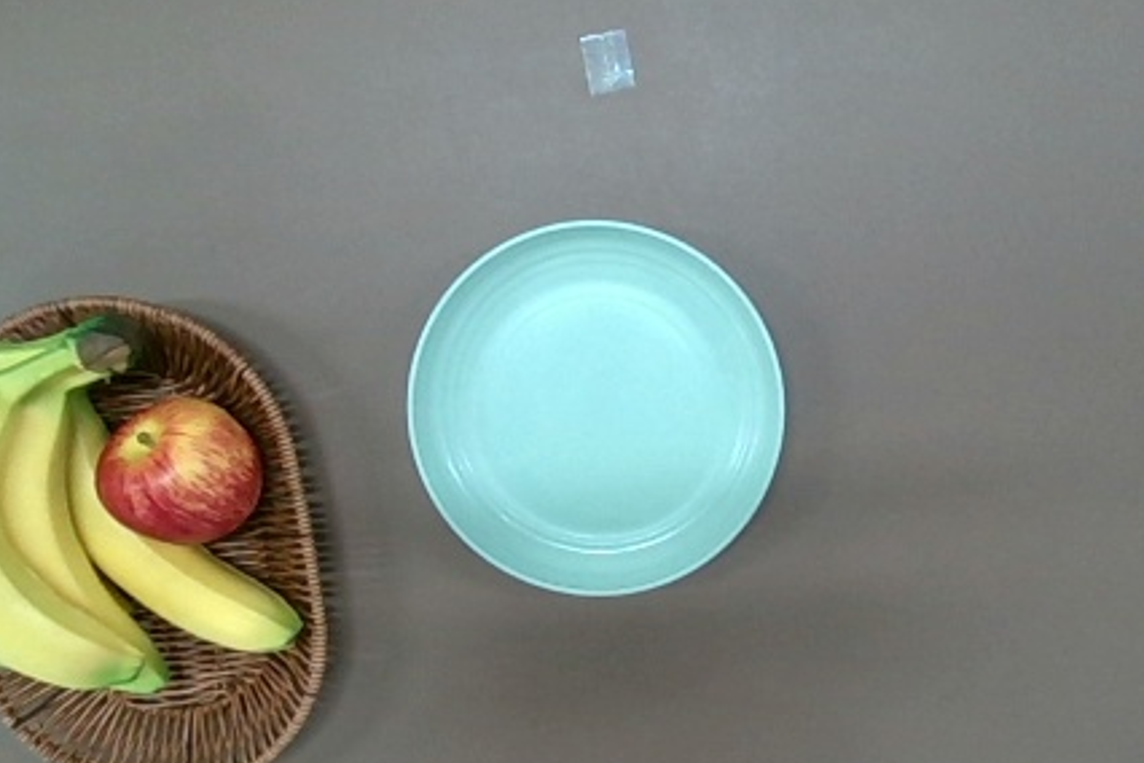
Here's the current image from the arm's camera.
The wicker basket near [232, 707] is the goal: which vertical direction on screen gets the mint-green plate near [597, 385] there? -> Down
Is the mint-green plate near [597, 385] too big across to fit between gripper fingers set to 30 centimetres? -> No
If you use the mint-green plate near [597, 385] as a reference, is the wicker basket near [232, 707] on the left or the right in the photo? -> Left
